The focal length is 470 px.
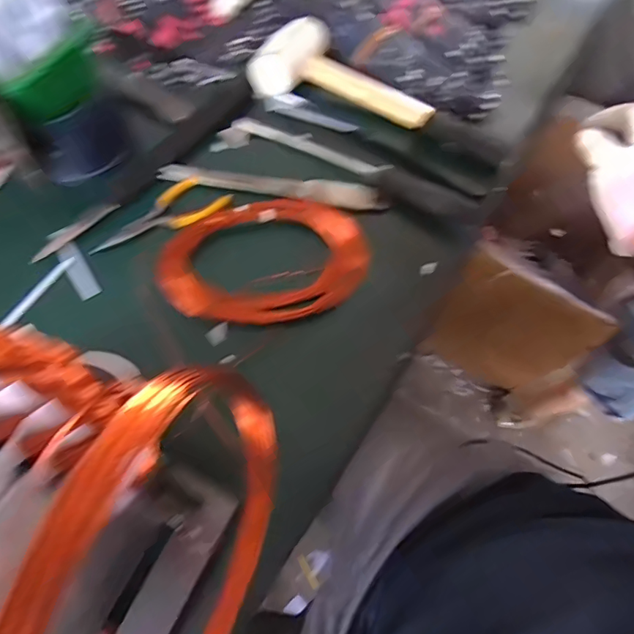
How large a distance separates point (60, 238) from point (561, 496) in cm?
54.8

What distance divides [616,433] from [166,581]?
113.4 centimetres

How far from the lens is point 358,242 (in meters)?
0.422

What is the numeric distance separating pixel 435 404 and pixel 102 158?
35.29 inches

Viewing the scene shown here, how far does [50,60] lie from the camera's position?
36.3 cm

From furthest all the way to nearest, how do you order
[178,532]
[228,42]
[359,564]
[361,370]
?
[228,42]
[359,564]
[361,370]
[178,532]

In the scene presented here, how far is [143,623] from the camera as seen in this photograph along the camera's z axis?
299 millimetres

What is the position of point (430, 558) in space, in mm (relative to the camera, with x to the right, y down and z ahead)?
(108, 228, 449)

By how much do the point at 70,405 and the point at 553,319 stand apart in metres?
0.824

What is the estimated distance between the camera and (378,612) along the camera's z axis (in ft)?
1.367

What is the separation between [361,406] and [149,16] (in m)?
0.474

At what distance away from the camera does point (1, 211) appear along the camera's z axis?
1.701 feet

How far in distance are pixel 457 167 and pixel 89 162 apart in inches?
14.07

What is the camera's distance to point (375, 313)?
416 millimetres

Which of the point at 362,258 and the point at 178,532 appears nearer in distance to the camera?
the point at 178,532

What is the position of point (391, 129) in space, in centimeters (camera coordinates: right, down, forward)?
(7.4, -18.7, 47.0)

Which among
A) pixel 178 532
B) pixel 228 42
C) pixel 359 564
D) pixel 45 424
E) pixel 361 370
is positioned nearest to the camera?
pixel 45 424

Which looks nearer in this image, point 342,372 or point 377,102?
point 342,372

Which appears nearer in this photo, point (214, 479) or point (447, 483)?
point (214, 479)

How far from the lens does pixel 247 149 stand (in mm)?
472

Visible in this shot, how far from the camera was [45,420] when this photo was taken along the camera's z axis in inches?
7.87

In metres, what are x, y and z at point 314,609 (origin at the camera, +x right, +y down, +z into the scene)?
(-0.003, 0.286, 0.465)

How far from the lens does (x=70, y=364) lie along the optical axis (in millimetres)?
218
